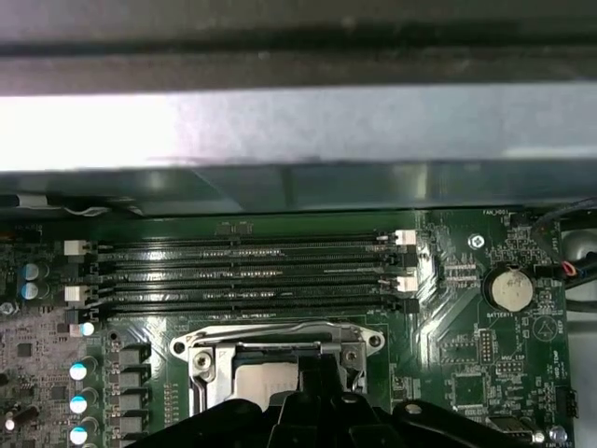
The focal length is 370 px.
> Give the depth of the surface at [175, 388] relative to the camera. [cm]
17.5
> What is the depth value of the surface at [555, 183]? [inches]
5.1
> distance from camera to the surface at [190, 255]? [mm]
178
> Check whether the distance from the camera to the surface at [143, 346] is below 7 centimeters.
No.
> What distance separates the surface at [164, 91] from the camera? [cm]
3.1
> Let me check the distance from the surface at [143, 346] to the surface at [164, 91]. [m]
0.170
